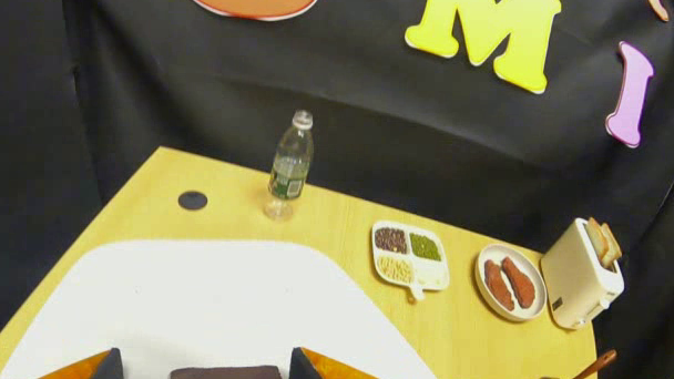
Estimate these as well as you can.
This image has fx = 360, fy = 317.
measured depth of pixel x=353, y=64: 0.65 m
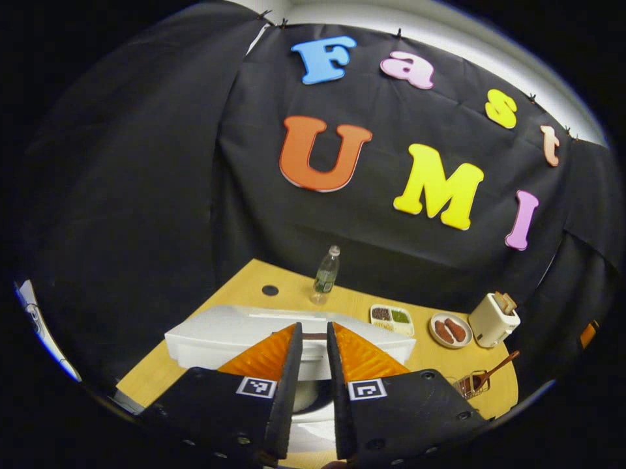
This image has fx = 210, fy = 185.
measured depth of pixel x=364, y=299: 0.67 m
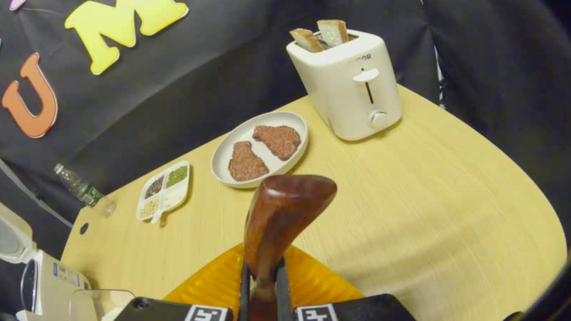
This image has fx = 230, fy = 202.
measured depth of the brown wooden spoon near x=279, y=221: 0.08 m
